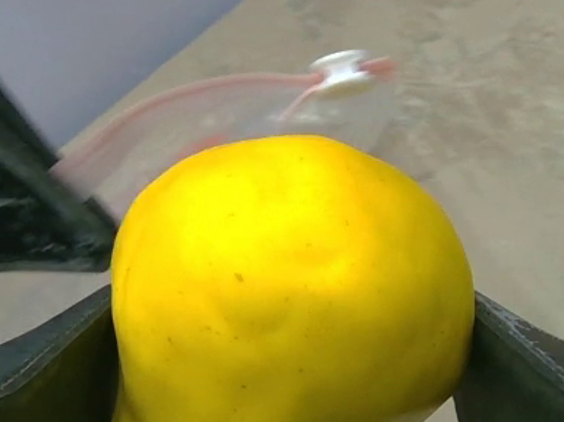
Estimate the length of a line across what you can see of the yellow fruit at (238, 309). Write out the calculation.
Real size ≈ 6.3 cm
Endpoints: (112, 309), (473, 309)
Size in the image = 473 - 112 = 361 px
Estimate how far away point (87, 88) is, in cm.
62.6
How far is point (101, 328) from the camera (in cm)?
11.3
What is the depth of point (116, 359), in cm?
12.1
